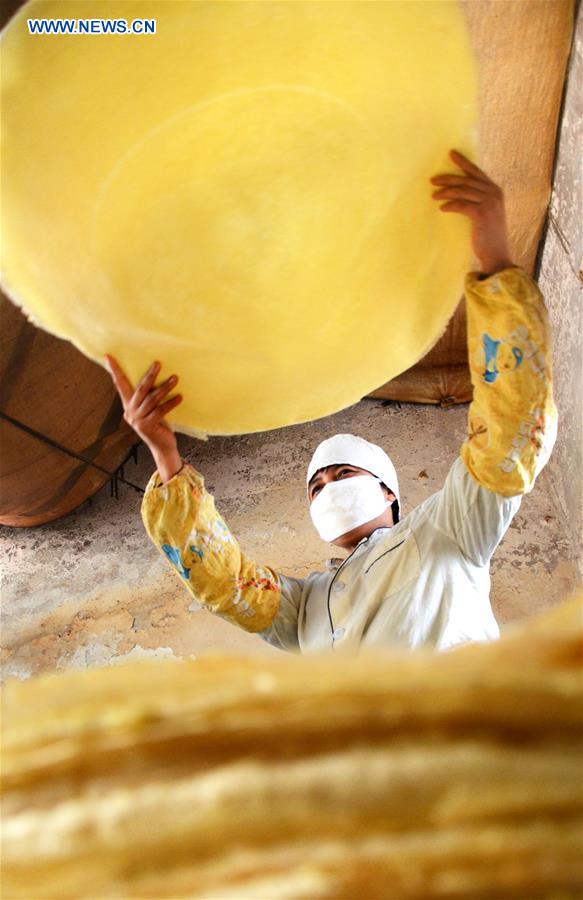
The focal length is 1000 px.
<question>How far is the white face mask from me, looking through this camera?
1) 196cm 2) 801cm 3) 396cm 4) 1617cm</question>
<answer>1)</answer>
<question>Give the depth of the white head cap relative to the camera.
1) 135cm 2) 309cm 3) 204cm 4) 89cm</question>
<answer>3)</answer>
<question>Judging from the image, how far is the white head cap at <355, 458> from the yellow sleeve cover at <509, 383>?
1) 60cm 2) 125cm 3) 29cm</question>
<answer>1)</answer>
